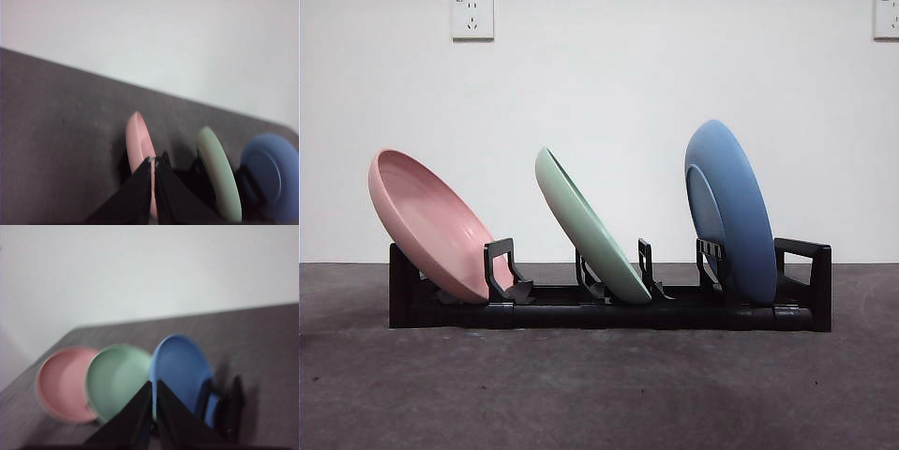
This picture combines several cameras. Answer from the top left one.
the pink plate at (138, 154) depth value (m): 0.301
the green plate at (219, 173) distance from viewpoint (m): 0.363
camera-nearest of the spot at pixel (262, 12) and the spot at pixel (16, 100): spot at pixel (16, 100)
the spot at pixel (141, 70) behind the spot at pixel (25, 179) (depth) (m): 0.391
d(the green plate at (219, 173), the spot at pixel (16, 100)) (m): 0.480
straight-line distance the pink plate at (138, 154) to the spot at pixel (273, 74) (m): 0.770
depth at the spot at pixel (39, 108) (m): 0.516
